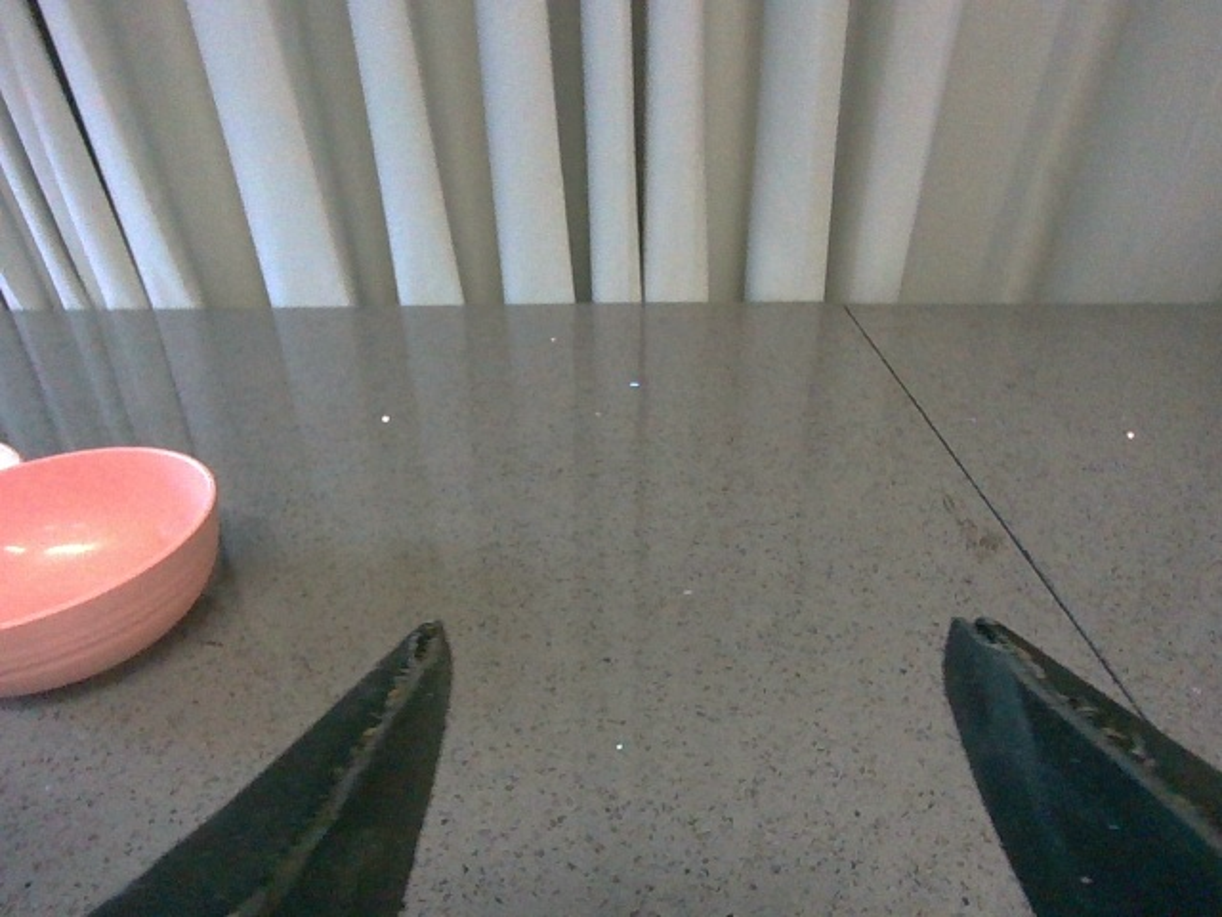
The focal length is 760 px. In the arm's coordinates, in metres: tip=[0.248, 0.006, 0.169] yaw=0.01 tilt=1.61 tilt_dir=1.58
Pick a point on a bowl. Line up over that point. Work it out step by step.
Bowl: pixel (107, 530)
Spot straight below the gripper: below the image
Gap right in the image ≈ -0.265 m
Gap up in the image ≈ 0.240 m
Image right, in the arm's axes = (cos(yaw), sin(yaw)) = (cos(0.01), sin(0.01)) = (1.000, 0.010)
Image up, in the arm's axes = (-sin(yaw), cos(yaw)) = (-0.010, 1.000)
Move = gap right × image right + gap up × image up = -0.265 × (1.000, 0.010) + 0.240 × (-0.010, 1.000) = (-0.267, 0.237) m
Goal = tip + move = (0.248, 0.006) + (-0.267, 0.237) = (-0.019, 0.243) m
Length of the move = √((-0.267)² + 0.237²) = 0.357 m
Already lined up (within 0.02 m)? 0.357 ≥ 0.02, so no
